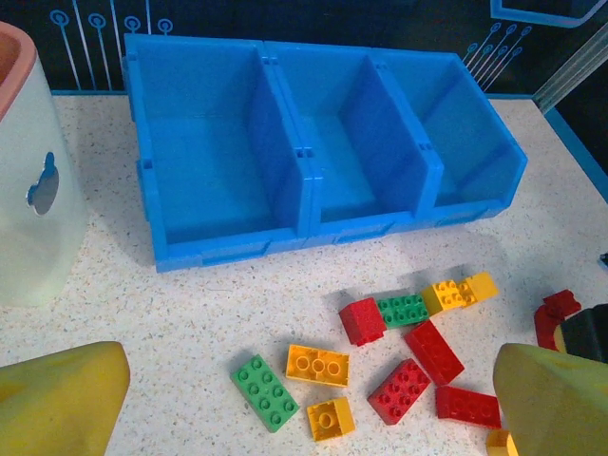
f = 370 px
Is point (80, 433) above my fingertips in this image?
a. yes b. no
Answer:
b
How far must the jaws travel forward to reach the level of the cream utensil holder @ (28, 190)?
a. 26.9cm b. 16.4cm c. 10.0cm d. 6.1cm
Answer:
b
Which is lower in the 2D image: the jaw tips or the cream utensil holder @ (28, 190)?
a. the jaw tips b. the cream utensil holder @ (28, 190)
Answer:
a
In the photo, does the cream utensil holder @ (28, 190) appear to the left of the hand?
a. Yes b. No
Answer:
a
